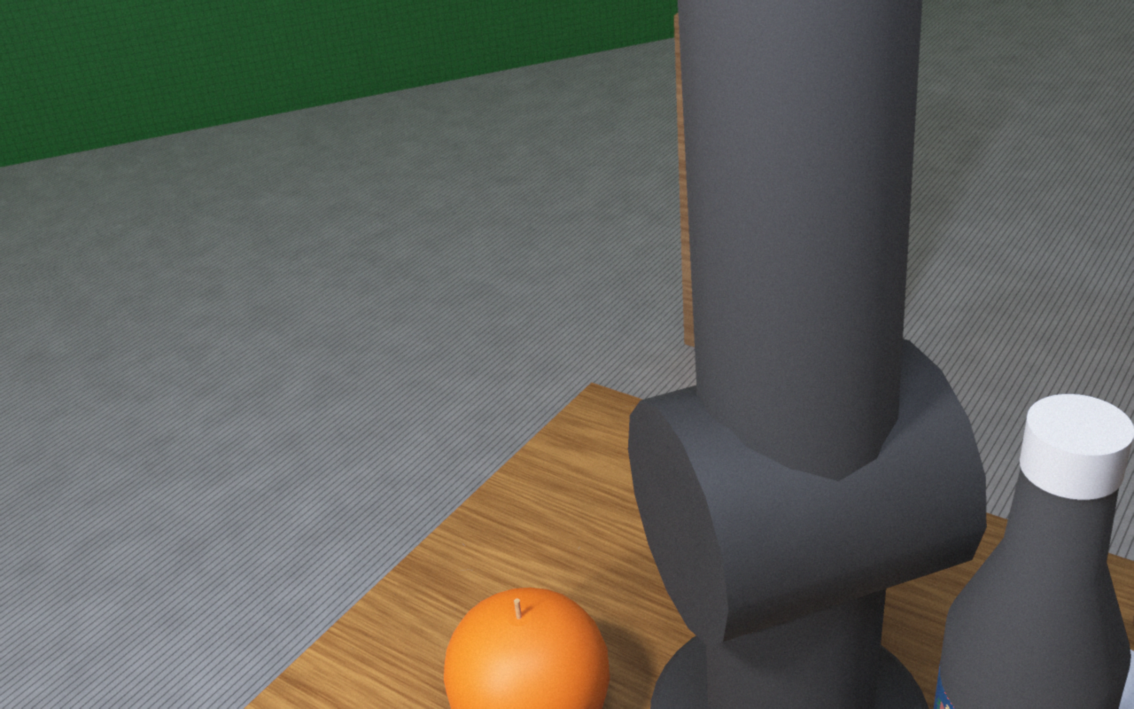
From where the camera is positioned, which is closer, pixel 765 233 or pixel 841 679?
pixel 765 233

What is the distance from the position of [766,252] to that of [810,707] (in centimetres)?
20.2

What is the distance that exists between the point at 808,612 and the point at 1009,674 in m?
0.07

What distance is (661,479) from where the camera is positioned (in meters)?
0.44

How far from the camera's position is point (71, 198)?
106.32 inches

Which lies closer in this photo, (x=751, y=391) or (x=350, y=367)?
(x=751, y=391)

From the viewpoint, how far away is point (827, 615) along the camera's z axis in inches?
17.19

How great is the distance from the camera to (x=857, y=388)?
15.18 inches

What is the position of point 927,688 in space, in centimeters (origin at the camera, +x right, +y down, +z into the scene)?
(17.2, 15.9, 56.4)

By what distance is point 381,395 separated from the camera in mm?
1955

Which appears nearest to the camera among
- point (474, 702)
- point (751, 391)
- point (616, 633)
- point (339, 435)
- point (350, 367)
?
point (751, 391)

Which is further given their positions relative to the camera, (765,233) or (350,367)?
(350,367)

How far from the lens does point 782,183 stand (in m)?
0.35

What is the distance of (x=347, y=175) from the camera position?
2.68 metres

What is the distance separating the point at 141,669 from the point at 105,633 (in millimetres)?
94

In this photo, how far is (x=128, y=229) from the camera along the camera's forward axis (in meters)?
2.54

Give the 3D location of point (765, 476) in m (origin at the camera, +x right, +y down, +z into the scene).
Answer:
(0.067, 0.041, 0.397)

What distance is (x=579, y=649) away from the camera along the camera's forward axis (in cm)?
52.4

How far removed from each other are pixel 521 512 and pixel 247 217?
2004 millimetres

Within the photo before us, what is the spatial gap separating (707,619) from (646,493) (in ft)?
0.19

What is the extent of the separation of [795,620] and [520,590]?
154 mm

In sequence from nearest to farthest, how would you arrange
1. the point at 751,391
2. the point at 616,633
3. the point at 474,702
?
the point at 751,391 < the point at 474,702 < the point at 616,633

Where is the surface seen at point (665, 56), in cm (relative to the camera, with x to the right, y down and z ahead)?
(26.2, -79.0, 313.8)
